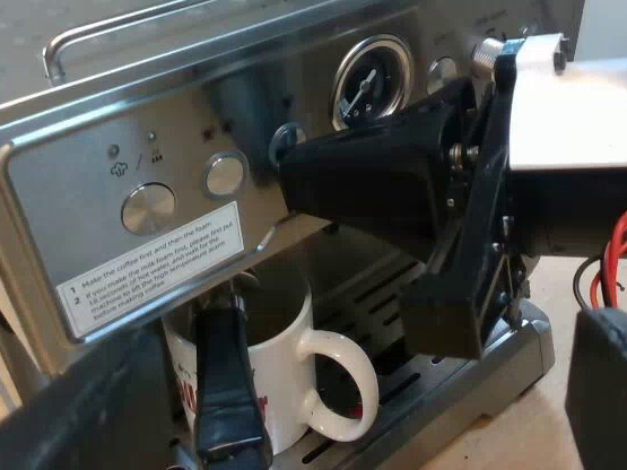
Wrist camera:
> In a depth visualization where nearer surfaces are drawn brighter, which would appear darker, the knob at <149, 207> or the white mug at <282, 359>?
The white mug
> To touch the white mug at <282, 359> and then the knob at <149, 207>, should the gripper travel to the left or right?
Left
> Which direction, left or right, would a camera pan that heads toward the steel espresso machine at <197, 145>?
Left
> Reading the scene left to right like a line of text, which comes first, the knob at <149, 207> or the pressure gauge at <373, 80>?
The knob
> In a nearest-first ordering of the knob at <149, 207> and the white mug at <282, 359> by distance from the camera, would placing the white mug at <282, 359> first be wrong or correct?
Wrong
